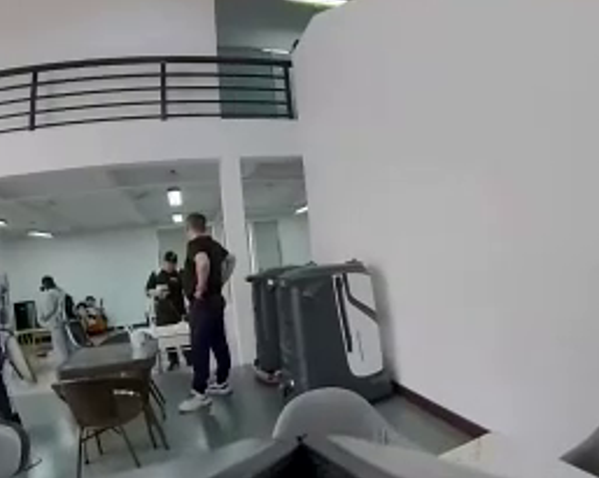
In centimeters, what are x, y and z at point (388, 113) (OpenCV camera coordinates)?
(63.5, -91.3, 245.5)

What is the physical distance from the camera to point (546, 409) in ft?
4.483

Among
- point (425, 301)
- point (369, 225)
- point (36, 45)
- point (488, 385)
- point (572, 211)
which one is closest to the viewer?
point (572, 211)

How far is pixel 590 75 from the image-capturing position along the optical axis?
107.9cm

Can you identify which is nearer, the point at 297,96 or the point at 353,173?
the point at 353,173

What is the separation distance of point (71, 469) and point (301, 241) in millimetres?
7061

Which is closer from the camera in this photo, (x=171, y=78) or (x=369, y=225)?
(x=369, y=225)

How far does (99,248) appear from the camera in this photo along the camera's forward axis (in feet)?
22.667

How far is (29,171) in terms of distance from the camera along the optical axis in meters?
3.347

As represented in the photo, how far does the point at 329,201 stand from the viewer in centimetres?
350.4

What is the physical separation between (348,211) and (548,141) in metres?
1.970

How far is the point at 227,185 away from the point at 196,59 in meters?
1.692

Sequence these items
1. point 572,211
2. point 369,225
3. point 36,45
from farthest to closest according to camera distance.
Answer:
point 36,45 → point 369,225 → point 572,211

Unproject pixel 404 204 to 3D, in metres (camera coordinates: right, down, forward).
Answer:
(0.722, -0.247, 2.381)

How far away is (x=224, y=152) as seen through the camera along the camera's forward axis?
156.73 inches

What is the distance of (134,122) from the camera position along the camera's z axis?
3741 millimetres

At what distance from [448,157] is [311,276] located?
1182 mm

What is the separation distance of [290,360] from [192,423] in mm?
935

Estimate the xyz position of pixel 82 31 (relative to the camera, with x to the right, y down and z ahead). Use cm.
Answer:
(-271.4, -267.2, 375.5)

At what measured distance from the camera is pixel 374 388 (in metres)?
2.425

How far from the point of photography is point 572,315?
125.8 centimetres

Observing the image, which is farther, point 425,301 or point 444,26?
point 425,301

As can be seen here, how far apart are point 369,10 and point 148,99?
2.732m
